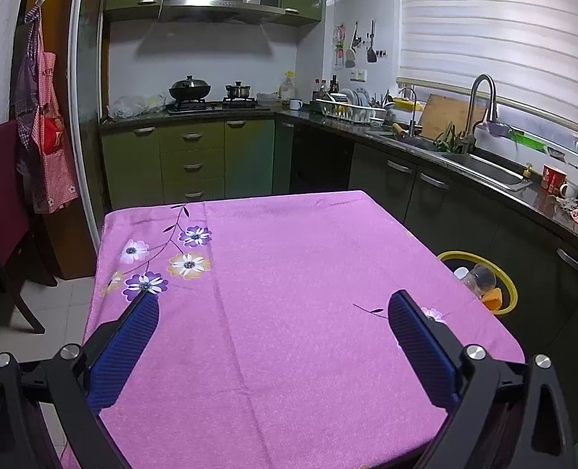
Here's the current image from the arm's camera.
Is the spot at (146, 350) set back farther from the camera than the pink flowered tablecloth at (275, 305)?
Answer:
nope
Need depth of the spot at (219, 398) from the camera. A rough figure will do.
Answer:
247 mm
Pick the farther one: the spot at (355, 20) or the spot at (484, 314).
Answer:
the spot at (355, 20)
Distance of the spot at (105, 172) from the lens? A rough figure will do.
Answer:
1602 mm
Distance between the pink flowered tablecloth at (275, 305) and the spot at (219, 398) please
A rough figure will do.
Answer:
160 mm
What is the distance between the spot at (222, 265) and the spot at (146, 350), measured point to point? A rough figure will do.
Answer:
195 mm
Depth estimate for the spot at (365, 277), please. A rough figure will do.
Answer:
446 mm
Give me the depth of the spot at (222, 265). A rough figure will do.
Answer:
445 mm
